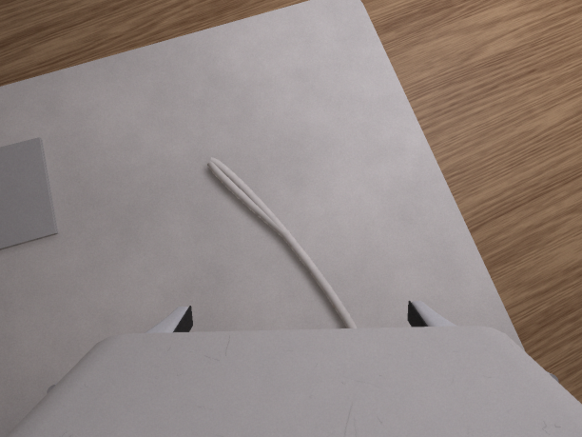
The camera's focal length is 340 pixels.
* **the tile at <21, 195> distance from lens:** 227 millimetres
* **pixel <481, 204> range from camera:** 236 millimetres
* **real distance pixel <466, 99> to the tile at <21, 195>:** 322 millimetres
* **line length pixel <23, 229> to pixel <142, 8>:** 185 millimetres
* **distance pixel <177, 49> to pixel <452, 176>:** 224 millimetres
* **pixel <534, 201> to pixel <481, 204> straight line:** 39 millimetres
* **camera-to-pixel <177, 49> distance:** 256 millimetres
